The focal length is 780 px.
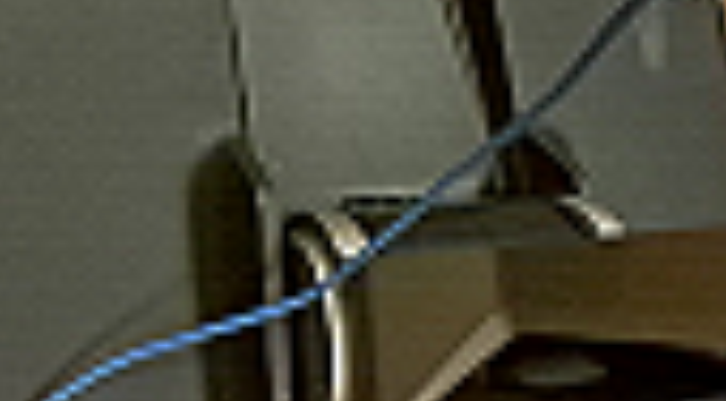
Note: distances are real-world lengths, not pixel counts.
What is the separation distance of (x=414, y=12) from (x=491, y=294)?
30.0cm

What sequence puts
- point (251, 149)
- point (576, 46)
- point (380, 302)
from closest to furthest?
point (380, 302) < point (251, 149) < point (576, 46)

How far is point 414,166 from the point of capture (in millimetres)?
512

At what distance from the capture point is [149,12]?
42.9cm

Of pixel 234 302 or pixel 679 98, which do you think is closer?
pixel 234 302

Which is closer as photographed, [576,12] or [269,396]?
[269,396]

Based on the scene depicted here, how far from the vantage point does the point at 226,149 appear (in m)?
0.43

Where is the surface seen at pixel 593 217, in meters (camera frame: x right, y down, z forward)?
(0.123, 0.009, 0.417)

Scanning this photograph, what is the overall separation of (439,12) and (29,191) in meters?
0.31

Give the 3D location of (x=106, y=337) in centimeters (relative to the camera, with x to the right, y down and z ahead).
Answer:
(-12.8, 6.8, 38.7)

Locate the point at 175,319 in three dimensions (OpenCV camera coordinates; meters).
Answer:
(-0.097, 0.061, 0.400)

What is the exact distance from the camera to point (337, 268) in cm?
35.3

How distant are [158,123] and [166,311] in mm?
101

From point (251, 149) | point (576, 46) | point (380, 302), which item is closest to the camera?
point (380, 302)

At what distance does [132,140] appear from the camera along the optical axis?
411 mm

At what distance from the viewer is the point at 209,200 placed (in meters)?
0.42

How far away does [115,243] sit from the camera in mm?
398

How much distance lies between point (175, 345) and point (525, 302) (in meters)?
0.19

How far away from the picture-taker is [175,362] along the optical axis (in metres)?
0.39

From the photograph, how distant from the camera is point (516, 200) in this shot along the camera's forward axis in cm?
41.2

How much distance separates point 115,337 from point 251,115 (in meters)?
0.15

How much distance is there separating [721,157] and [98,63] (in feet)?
1.54

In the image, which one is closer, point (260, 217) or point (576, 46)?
point (260, 217)
